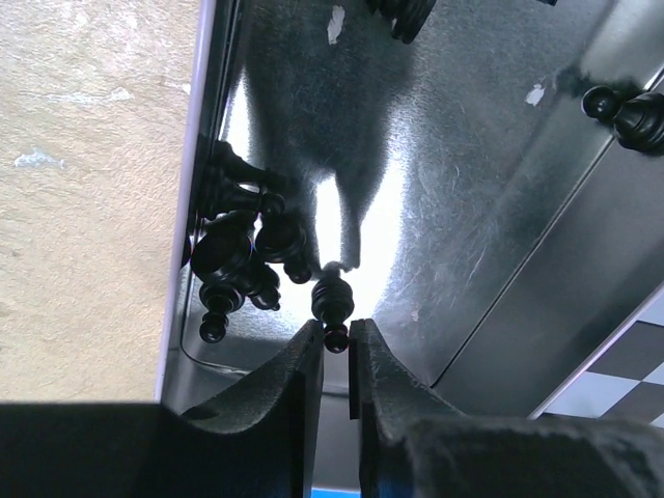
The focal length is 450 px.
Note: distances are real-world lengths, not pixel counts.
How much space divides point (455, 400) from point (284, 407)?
5.06 inches

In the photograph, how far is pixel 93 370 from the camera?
19.5 centimetres

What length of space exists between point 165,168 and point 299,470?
9.5 cm

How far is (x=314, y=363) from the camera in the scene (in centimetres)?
10.7

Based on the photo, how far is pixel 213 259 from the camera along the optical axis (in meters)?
0.134

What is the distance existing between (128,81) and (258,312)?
9.0 centimetres

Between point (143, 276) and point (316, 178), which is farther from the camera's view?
point (143, 276)

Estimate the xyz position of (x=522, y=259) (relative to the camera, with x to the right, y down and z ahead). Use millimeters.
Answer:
(70, 4, 158)

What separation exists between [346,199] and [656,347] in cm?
14.3

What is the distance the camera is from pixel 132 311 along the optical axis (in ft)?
0.570

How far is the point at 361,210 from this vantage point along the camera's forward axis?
0.145 metres

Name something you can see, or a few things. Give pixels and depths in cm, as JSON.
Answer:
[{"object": "black pawn", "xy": [332, 299], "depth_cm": 15.8}, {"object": "lone pawn", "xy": [646, 119], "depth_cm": 11.2}, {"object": "metal tray", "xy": [460, 156], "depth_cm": 13.3}]

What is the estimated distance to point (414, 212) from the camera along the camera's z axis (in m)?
0.146

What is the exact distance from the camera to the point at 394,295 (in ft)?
0.552

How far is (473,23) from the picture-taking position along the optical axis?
0.362 feet

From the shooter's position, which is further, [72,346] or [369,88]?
[72,346]

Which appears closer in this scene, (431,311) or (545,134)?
(545,134)

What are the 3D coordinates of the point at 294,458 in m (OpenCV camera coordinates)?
(-0.006, 0.036, 0.077)
